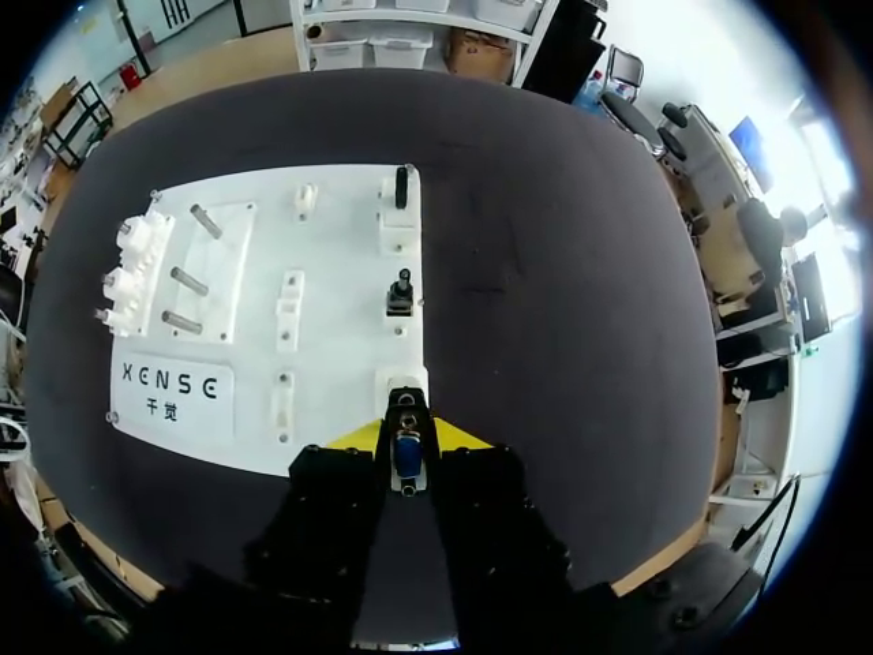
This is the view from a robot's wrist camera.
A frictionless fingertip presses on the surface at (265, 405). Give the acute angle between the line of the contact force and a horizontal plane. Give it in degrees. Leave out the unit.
90

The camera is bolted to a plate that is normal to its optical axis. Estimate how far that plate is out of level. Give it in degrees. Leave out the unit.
16

